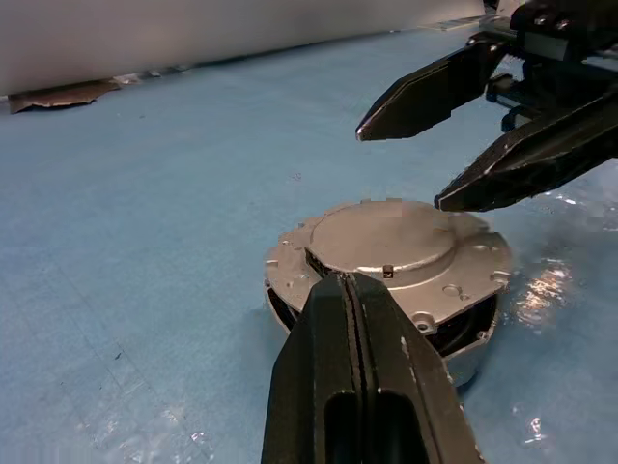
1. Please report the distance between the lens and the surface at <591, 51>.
5.3 in
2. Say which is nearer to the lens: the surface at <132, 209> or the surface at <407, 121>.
the surface at <407, 121>
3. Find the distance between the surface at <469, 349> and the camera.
5.0 in
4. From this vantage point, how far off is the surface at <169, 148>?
14.1 in
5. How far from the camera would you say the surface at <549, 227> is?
10.6 in
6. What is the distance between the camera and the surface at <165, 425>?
6.2 in
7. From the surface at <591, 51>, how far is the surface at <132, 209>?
11.0 in
